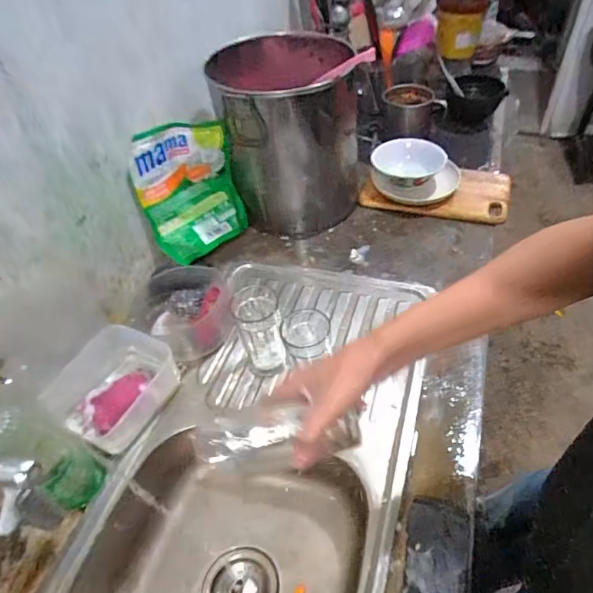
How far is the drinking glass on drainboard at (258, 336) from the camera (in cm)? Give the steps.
Endpoints: (249, 286), (270, 375)
Actual span ≈ 13.9 cm
Apparent span = √((270 - 249)² + (375 - 286)²) = 91 px
Focal length ≈ 430 px
Depth = focal length × actual span / apparent span = 430 × 13.9 / 91 = 65.7 cm
